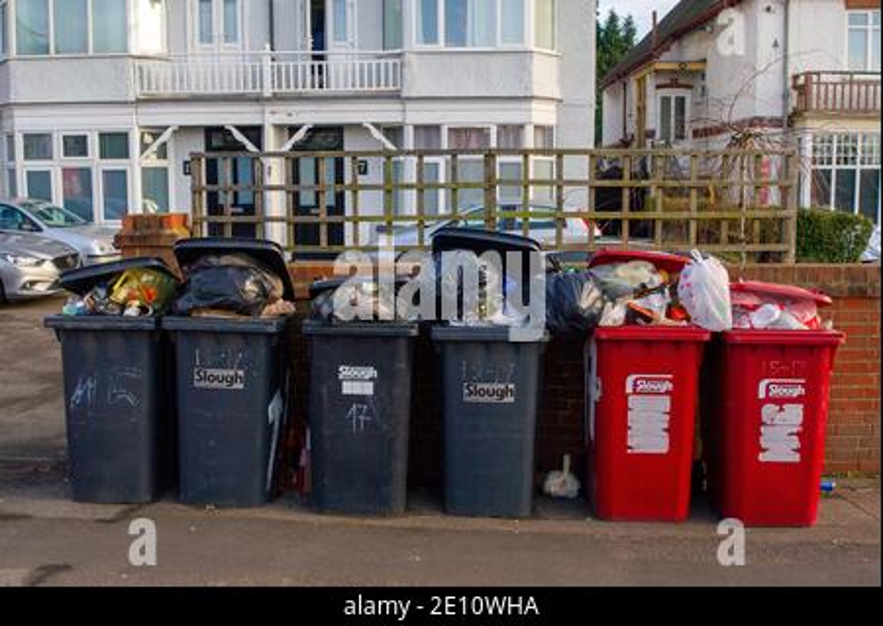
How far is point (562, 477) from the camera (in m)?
6.32
